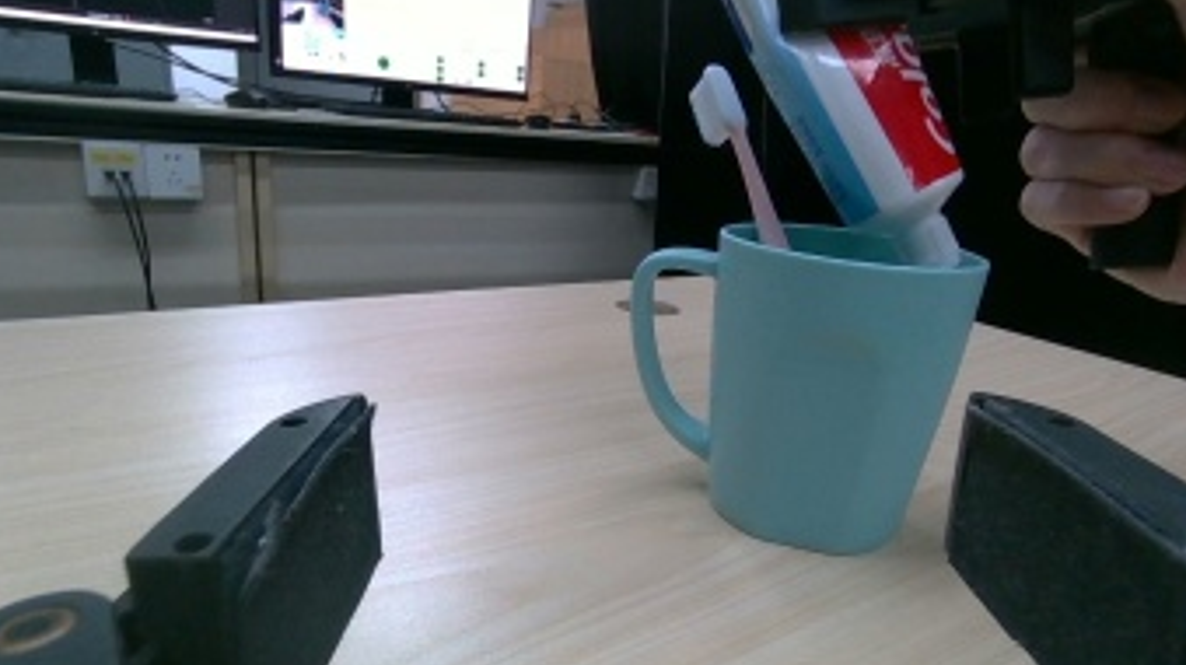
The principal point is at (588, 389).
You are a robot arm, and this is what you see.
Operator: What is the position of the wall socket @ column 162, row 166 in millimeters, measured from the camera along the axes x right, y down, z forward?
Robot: (-695, -364, 1231)
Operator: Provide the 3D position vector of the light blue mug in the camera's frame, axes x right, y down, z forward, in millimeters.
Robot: (75, -19, 225)
